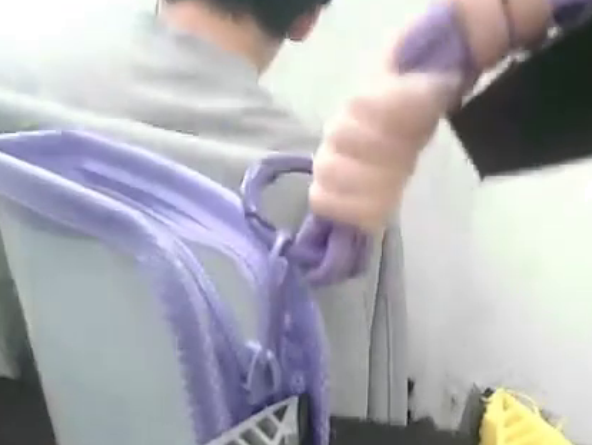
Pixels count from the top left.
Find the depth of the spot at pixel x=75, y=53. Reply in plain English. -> Roughly 572 millimetres.
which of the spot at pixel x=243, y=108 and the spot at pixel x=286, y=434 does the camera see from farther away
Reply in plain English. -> It's the spot at pixel x=243, y=108.
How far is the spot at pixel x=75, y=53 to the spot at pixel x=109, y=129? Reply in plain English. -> Roughly 83 millimetres in a straight line.
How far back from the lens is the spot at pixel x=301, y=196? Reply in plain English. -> It's 568 millimetres away.
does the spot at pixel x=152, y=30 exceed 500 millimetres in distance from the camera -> yes
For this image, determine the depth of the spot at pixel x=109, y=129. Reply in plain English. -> Maybe 541 millimetres.
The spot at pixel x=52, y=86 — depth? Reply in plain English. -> The camera is 552 millimetres from the spot at pixel x=52, y=86.
